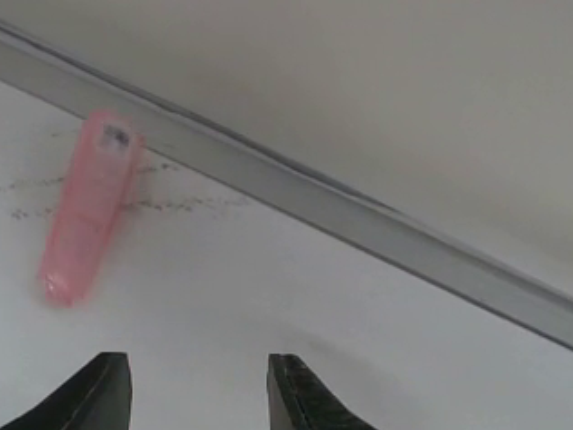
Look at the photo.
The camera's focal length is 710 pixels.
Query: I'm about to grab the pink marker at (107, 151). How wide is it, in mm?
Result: 27 mm
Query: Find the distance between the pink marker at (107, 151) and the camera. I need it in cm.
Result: 32.2 cm
